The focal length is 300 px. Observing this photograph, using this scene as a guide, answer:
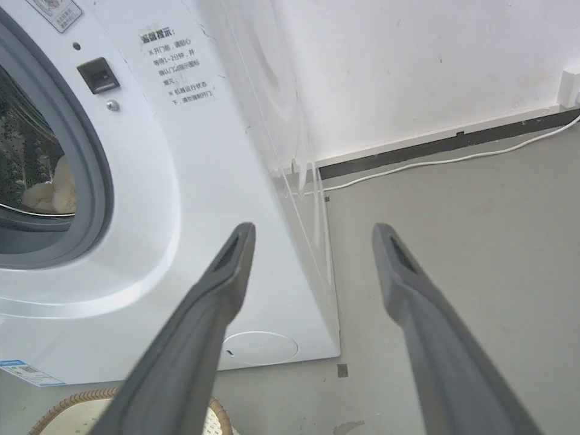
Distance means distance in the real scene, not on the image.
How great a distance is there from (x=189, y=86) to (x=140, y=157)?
0.095 metres

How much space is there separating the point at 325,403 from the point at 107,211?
40.2 cm

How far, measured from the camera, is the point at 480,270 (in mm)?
526

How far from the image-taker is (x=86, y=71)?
0.217 metres

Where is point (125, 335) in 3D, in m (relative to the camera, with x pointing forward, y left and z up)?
(0.430, 0.236, -0.169)

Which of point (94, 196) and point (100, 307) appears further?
point (100, 307)

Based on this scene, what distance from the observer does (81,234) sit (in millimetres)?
323

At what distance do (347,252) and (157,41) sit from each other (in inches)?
21.54

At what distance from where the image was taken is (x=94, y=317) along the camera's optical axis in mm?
397

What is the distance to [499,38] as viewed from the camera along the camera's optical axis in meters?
0.621

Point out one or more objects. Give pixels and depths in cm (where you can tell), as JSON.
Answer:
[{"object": "white cord", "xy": [452, 158]}, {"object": "washing machine", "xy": [174, 199], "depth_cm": 27.5}, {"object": "plush laundry", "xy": [50, 193], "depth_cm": 47.3}]

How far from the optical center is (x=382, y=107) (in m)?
0.733

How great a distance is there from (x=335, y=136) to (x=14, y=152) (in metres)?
0.652

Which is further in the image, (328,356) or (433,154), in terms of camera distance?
(433,154)

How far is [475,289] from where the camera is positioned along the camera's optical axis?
50.3cm

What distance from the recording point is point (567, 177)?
61.4 cm

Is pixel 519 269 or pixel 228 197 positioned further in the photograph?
pixel 519 269

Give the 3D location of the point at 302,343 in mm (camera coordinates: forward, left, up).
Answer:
(435, -19, -185)
